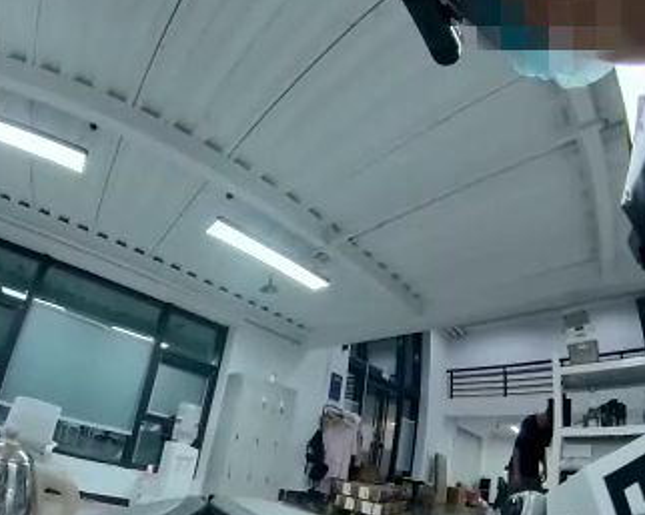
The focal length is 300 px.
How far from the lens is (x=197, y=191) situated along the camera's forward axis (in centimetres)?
244.0

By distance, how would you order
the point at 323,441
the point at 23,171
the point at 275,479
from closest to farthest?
the point at 23,171
the point at 275,479
the point at 323,441

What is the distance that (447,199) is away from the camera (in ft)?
7.88

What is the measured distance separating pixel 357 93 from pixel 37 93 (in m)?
1.86

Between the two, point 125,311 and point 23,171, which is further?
point 125,311

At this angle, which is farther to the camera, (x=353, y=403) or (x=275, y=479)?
(x=353, y=403)

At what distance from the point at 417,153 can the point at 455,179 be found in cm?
34.6

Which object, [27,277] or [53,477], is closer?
[53,477]

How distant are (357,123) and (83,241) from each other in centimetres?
295.0

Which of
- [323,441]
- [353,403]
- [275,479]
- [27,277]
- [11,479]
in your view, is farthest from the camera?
[353,403]

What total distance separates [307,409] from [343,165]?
3609 millimetres

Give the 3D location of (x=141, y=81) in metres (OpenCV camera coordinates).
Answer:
(-0.983, -1.158, 1.611)

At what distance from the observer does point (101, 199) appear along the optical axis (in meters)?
2.44

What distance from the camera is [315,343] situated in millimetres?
4556

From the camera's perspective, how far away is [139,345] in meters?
3.12

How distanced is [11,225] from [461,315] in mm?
5051

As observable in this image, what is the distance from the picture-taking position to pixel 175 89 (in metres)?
1.70

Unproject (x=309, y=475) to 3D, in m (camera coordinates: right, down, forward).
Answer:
(0.020, 3.144, 3.805)

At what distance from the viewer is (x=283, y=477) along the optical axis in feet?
11.51

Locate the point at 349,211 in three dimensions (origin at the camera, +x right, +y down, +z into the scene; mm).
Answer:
(217, -366, 2596)

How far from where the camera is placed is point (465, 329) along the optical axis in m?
9.30

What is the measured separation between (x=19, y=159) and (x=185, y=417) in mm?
3088

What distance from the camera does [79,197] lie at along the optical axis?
2.37 m
